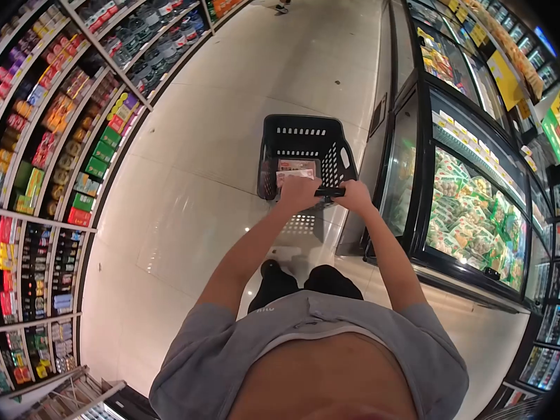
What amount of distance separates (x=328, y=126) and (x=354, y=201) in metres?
0.64

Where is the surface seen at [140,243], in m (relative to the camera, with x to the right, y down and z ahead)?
(-0.991, 0.233, 1.280)

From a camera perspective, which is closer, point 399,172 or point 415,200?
point 415,200

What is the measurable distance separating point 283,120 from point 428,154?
66.4cm

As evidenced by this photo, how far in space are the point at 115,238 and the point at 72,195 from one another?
0.48 metres

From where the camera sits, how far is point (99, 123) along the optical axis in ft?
3.24

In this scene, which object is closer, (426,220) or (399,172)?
(426,220)

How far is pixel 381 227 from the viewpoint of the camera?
44.3 cm

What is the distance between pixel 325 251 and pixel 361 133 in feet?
2.87

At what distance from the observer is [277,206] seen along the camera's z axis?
1.631 ft

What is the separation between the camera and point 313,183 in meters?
0.53

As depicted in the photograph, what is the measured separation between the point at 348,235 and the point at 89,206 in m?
1.89

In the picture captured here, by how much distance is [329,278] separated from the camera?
0.94m

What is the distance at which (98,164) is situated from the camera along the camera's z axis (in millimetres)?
1135

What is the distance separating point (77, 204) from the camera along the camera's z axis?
3.315 ft

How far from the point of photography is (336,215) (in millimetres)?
1327

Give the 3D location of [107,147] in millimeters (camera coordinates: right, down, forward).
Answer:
(-1265, -482, 1163)

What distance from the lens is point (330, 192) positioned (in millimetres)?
537

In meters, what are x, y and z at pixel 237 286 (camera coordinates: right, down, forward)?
(-0.074, 0.133, 0.354)

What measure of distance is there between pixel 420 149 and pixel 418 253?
34.6cm
